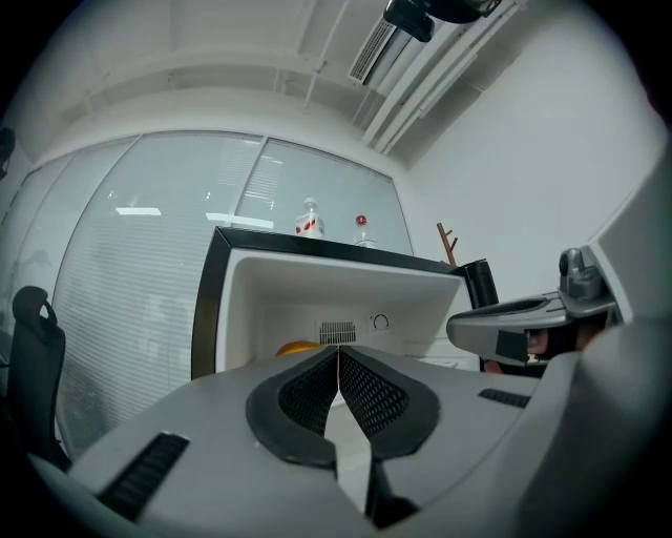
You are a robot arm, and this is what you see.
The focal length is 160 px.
Looking at this photo, is the point at x=403, y=137 farther from the camera than the point at x=328, y=209? (yes/no) -> yes
Looking at this photo, is the point at x=400, y=327 farther from the camera than the point at x=338, y=253? (yes/no) -> yes
Looking at this photo, is the point at x=416, y=328 farther from the camera than the point at x=306, y=167? (yes/no) -> no
